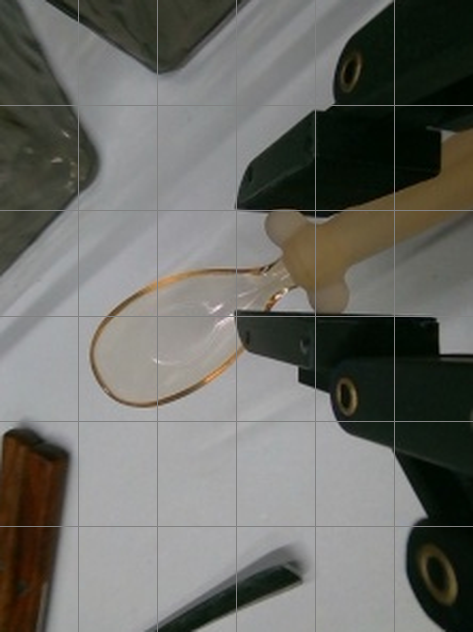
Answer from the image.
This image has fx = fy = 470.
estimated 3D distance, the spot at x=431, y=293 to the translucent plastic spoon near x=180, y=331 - 6.9 cm
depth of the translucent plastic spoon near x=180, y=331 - 10.1 cm
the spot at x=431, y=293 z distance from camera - 12.3 cm
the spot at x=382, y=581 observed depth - 13.3 cm
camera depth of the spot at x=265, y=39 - 14.1 cm
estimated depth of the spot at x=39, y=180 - 16.0 cm
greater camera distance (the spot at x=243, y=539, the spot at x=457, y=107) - The spot at x=243, y=539
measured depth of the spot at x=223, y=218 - 15.1 cm
